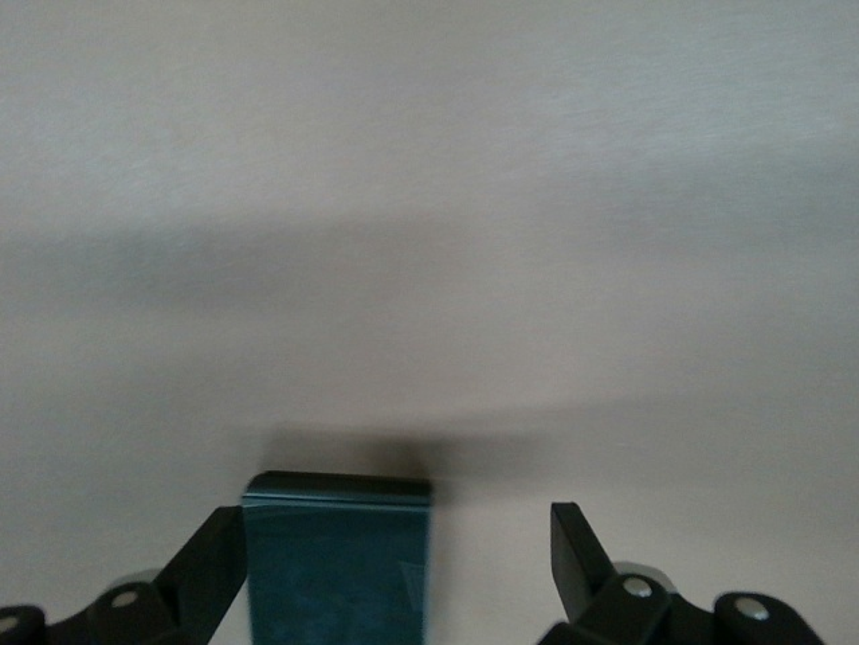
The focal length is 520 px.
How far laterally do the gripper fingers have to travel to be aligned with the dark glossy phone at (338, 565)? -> About 2.5 cm to the left, I think.
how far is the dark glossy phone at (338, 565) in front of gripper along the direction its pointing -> Approx. 2.9 cm.
